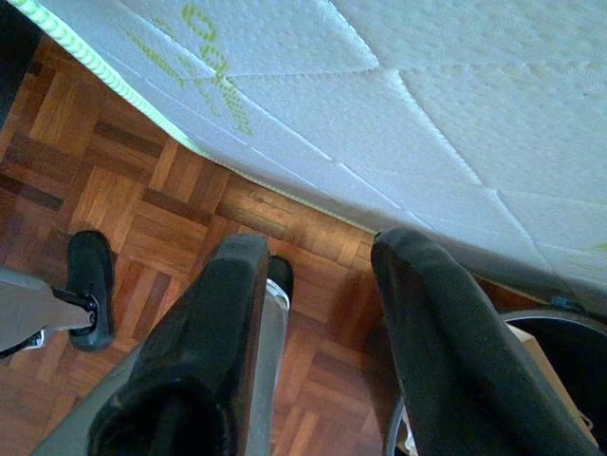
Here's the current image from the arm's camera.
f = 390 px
### Please determine how far apart the surface at (103,200) and the surface at (341,379) are. (Unit: centimeters) No need to be exact. Digits only.
53

### Say how far the surface at (25,200) is from the surface at (270,95). (Unit: centimeters) No need to be exact. Digits only.
68

### Please give distance of the surface at (356,370) from the surface at (540,258). (Unit: centimeters) No need to be exact. Digits only.
46

### Find the distance between the surface at (98,155) and the camera. (Unit: centimeters) No need to be exact. Digits only.
68

### Does the surface at (25,200) appear closer to the camera than the surface at (270,95) in this picture? Return a boolean.
False

